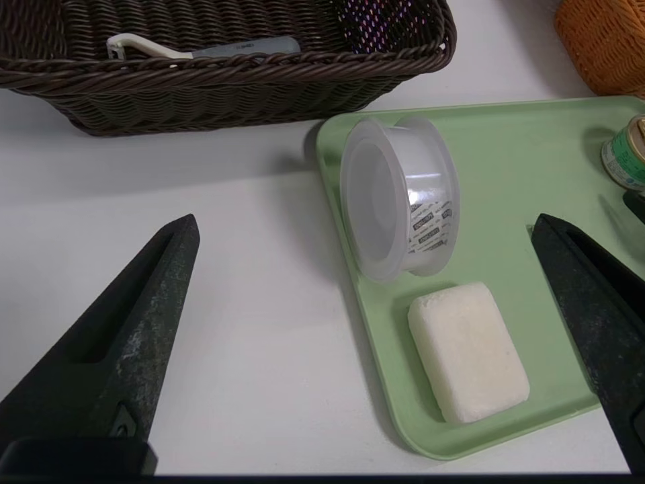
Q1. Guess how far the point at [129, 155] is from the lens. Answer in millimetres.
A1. 322 millimetres.

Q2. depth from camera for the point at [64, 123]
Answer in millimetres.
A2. 321 millimetres.

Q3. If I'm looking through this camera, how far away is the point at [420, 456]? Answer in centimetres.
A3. 28.2 centimetres.

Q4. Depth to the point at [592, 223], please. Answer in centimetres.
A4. 38.4 centimetres.

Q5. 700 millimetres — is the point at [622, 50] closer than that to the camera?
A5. Yes.

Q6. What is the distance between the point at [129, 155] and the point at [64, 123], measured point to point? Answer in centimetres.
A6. 5.4 centimetres.

